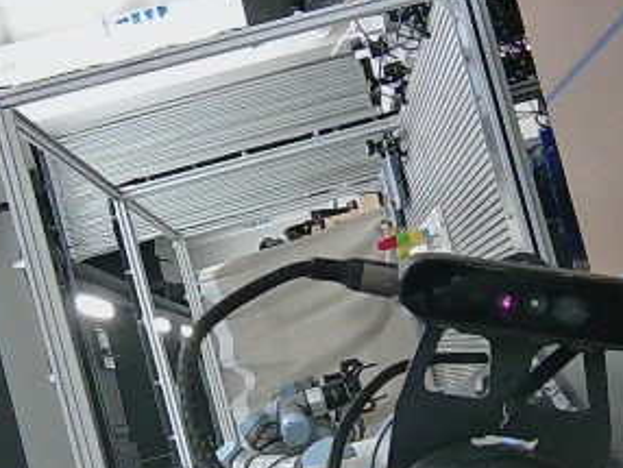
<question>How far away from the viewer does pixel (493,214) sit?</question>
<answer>2117 millimeters from the camera.</answer>
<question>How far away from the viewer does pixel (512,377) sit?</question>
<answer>322 millimeters from the camera.</answer>
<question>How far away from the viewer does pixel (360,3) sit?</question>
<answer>2048 millimeters from the camera.</answer>
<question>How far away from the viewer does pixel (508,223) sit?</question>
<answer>2019 millimeters from the camera.</answer>
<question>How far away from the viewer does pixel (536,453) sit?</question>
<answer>319 millimeters from the camera.</answer>
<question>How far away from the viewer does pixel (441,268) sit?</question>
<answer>299 millimeters from the camera.</answer>
